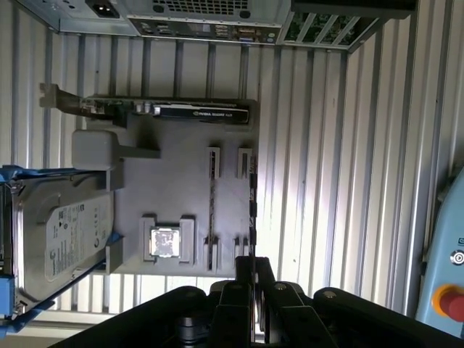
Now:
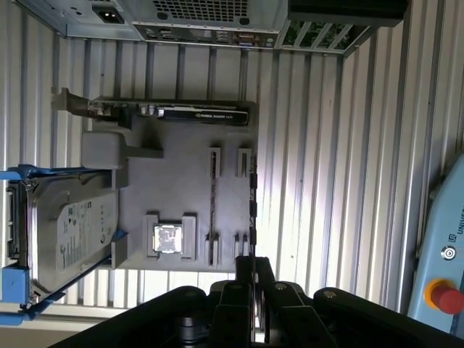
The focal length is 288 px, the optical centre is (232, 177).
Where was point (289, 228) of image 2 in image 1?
[291, 231]
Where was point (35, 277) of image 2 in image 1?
[22, 285]
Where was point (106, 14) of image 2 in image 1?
[101, 8]
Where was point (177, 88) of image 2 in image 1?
[175, 85]
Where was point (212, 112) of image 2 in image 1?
[211, 110]
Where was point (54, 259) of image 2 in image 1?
[42, 266]
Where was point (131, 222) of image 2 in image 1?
[127, 226]
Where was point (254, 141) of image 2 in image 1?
[254, 141]
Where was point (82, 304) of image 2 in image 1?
[76, 310]
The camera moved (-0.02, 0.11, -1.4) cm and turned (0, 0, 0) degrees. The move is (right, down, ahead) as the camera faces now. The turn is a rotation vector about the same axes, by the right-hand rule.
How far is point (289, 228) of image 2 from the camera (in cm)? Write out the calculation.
In image 1: (291, 231)
Lens distortion: small
With the camera's turn undone = (291, 231) rotated by (0, 0, 0) degrees = (291, 231)
Shift in y = 231 - 228 = 3 px, too small to triangulate
Depth by eye ≈ 36.4 cm
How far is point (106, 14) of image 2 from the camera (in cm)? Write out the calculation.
In image 1: (101, 8)
Lens distortion: small
With the camera's turn undone = (101, 8) rotated by (0, 0, 0) degrees = (101, 8)
Shift in y = 8 - 14 = -6 px, too small to triangulate
Depth by eye ≈ 30.7 cm
